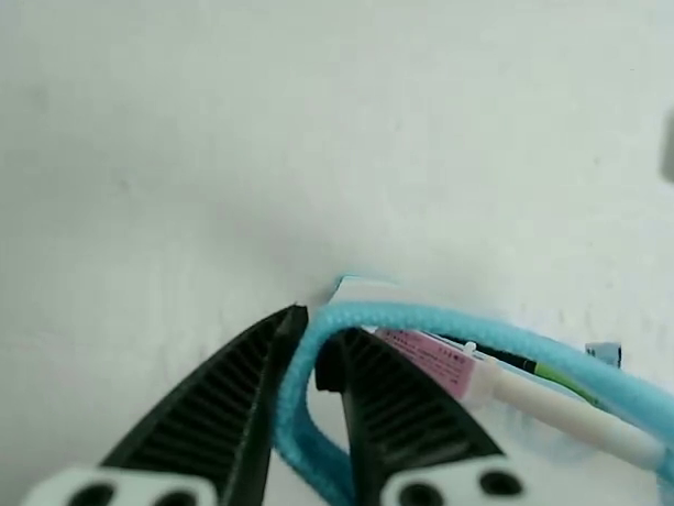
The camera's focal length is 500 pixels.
depth of the spot at <19, 472>
(Unit: centimeters) A rough figure will do. Digits only.
Answer:
26
How far is the spot at <356, 240> to the spot at <302, 362> (centimeters)? A rough figure will do. Digits only.
Answer:
16
Work out how far the spot at <434, 117> is from the camera's viewpoint. (Unit: centimeters) A rough figure will do. Digits only.
Answer:
27
Note to self: check how much farther the spot at <516, 26> is from the camera than the spot at <302, 362>. (Unit: centimeters) A rough figure will do. Digits only.
Answer:
15
